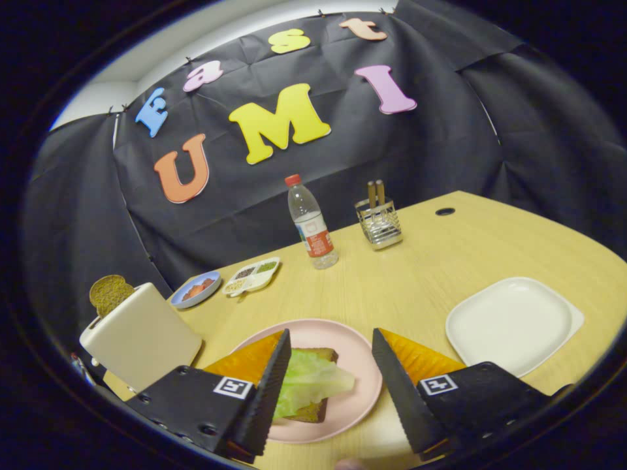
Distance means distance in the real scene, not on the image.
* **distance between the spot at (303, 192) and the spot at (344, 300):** 260 millimeters
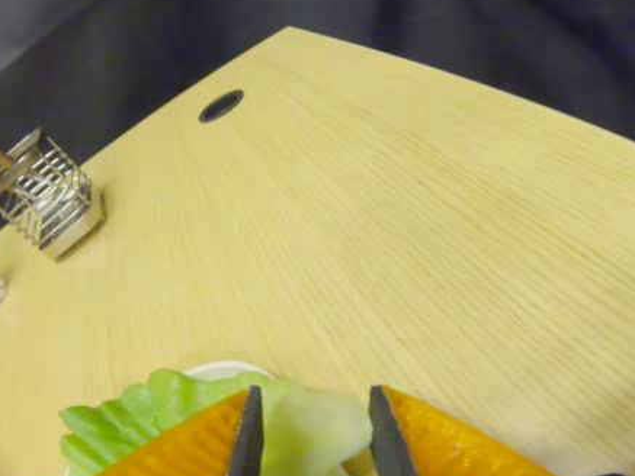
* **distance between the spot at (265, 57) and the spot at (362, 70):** 187 millimeters
